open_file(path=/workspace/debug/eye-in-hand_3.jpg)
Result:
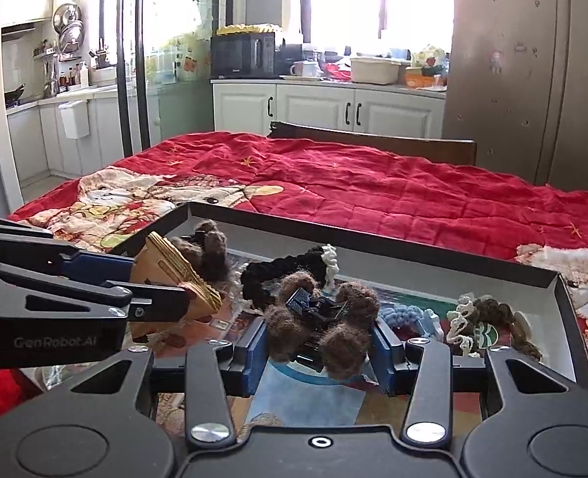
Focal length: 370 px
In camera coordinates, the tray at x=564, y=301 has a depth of 0.194 m.
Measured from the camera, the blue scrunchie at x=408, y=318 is 0.212 m away.
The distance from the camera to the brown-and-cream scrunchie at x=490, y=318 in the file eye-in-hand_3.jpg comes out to 0.211 m.
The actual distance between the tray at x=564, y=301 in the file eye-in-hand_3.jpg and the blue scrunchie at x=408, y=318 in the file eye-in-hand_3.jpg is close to 0.111 m.
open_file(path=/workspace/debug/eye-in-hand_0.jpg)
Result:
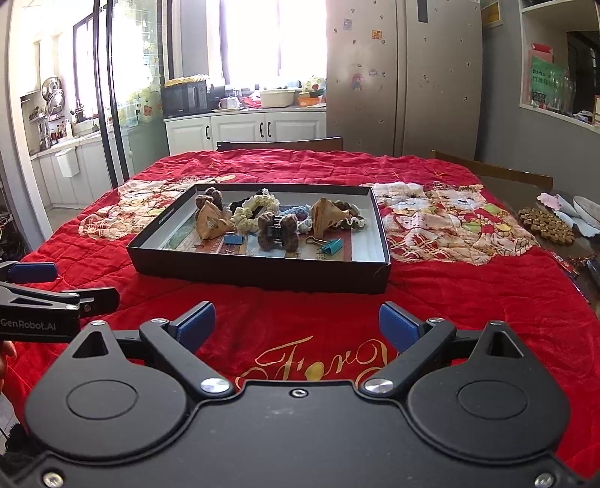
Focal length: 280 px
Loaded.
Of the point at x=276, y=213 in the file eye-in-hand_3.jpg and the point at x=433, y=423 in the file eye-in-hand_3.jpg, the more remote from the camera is the point at x=276, y=213 in the file eye-in-hand_3.jpg.
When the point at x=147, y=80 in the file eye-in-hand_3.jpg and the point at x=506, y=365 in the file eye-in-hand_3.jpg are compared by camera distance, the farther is the point at x=147, y=80 in the file eye-in-hand_3.jpg.
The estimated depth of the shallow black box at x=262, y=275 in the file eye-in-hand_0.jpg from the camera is 0.294 m.
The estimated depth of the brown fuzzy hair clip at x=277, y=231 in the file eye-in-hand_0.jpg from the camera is 0.350 m.
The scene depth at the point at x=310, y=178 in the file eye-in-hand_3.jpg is 0.489 m.
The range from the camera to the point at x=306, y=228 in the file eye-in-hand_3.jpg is 0.288 m.
